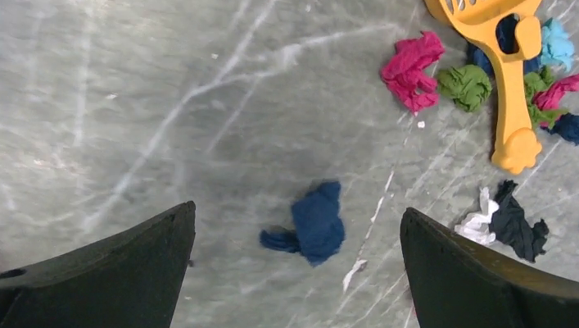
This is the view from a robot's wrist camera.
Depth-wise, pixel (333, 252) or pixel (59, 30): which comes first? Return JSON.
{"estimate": "pixel (59, 30)"}
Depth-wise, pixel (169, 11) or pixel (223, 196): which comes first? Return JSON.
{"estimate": "pixel (169, 11)"}
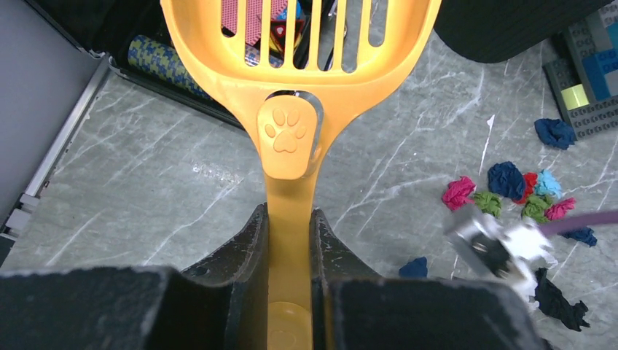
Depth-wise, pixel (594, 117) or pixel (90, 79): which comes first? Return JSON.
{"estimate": "pixel (90, 79)"}
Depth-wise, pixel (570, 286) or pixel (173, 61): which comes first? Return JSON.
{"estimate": "pixel (173, 61)"}
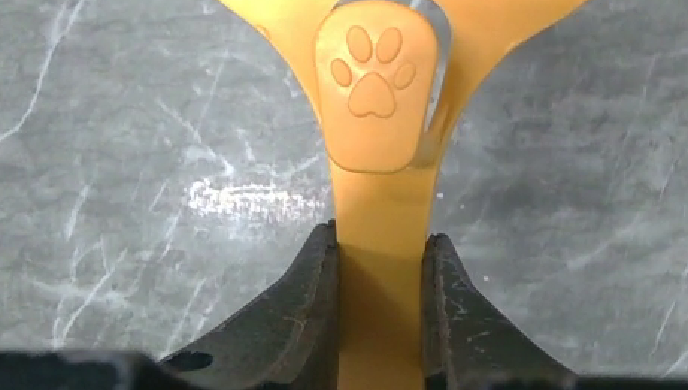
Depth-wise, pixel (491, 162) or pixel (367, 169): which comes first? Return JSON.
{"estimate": "pixel (367, 169)"}
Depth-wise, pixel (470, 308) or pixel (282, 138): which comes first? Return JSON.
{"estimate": "pixel (470, 308)"}
